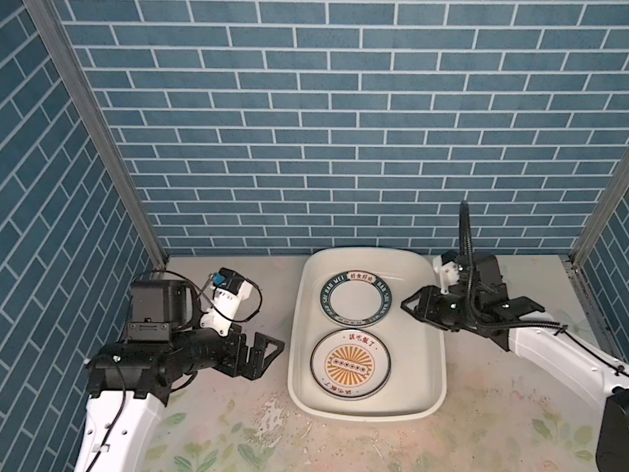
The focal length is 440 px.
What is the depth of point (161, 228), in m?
1.193
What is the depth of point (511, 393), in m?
0.976
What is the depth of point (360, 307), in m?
1.097
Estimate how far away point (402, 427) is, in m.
0.917
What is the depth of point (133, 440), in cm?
44.0
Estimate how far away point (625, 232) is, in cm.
107.4
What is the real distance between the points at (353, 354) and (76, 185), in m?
0.684
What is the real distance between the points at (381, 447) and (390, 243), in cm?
57.9
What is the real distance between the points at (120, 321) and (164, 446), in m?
0.352
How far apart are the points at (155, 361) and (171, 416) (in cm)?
52.0
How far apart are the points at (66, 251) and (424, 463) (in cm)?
82.4
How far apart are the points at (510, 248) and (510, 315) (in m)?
0.675
